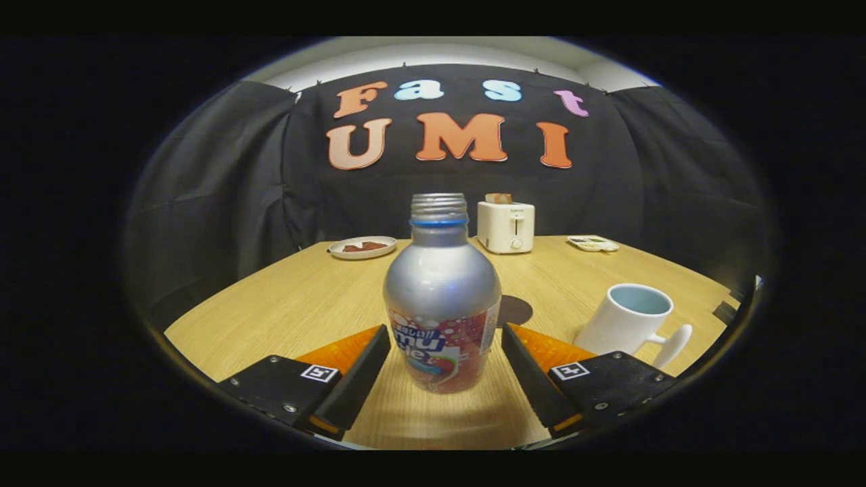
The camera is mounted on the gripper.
Input: In the OpenGL convention, where the camera looks down the negative z axis, which object has a z value nearer to zero, the bottle at column 442, row 297 or the white toaster?
Output: the bottle
Input: If the lens is focused on the white toaster, should I tell the photographer to turn the focus farther or nearer to sharpen the bottle at column 442, row 297?
Output: nearer
